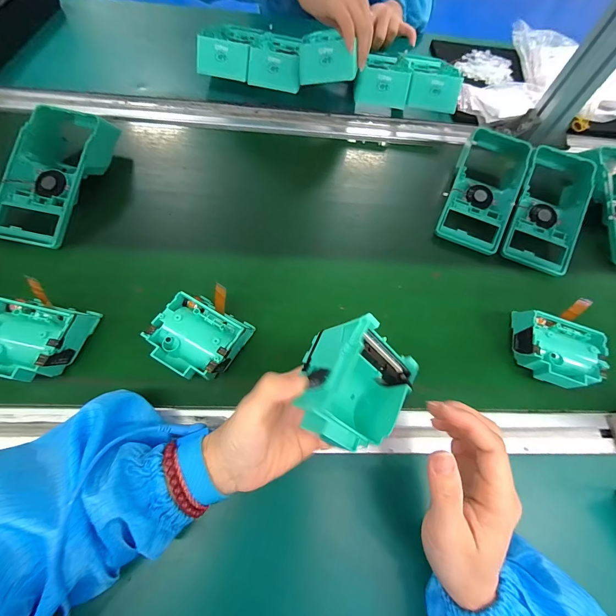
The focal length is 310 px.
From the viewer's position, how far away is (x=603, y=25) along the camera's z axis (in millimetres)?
381

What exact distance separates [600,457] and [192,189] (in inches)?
21.92

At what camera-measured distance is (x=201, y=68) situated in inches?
18.46

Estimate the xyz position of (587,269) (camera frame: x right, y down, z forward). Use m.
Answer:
(0.364, -0.050, 0.403)

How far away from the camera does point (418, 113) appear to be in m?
0.513

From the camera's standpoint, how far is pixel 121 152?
419 mm

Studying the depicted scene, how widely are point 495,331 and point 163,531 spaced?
361 mm

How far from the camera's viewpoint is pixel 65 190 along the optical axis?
1.224ft

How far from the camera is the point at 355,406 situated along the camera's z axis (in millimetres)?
244

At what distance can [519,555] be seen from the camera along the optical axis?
218 millimetres

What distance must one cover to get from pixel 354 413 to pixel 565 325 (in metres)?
0.253

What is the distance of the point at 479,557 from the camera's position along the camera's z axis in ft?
0.585

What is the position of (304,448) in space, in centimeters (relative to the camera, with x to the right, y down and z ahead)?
(-0.3, 11.3, 25.0)

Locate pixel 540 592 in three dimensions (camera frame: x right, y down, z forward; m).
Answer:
(0.146, 0.178, 0.194)

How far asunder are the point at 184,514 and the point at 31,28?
0.780 metres

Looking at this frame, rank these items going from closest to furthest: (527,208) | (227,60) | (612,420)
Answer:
(612,420) < (527,208) < (227,60)

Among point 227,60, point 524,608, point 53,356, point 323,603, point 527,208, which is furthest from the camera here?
point 227,60

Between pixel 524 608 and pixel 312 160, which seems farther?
pixel 312 160

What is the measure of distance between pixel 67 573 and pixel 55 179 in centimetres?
39.2

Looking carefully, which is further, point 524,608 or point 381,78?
point 381,78

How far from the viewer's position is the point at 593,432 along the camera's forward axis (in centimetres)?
31.1

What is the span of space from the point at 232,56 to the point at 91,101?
0.724 feet

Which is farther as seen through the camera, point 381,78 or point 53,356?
point 381,78
